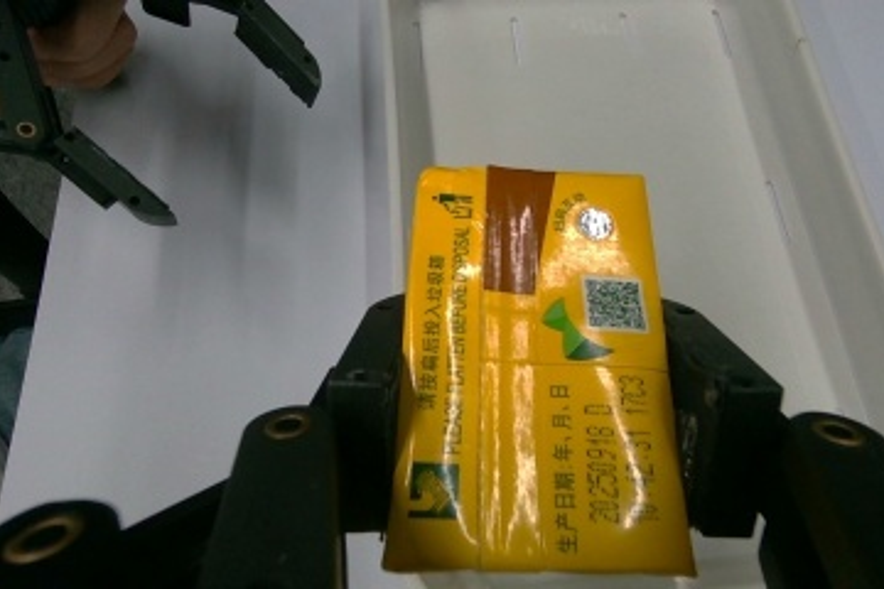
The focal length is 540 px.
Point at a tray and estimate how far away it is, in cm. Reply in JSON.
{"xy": [659, 89], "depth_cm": 29.0}
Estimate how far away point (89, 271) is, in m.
0.250
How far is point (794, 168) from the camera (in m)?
0.261
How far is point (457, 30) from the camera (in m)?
0.303
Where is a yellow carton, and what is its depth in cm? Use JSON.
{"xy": [538, 487], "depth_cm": 6.8}
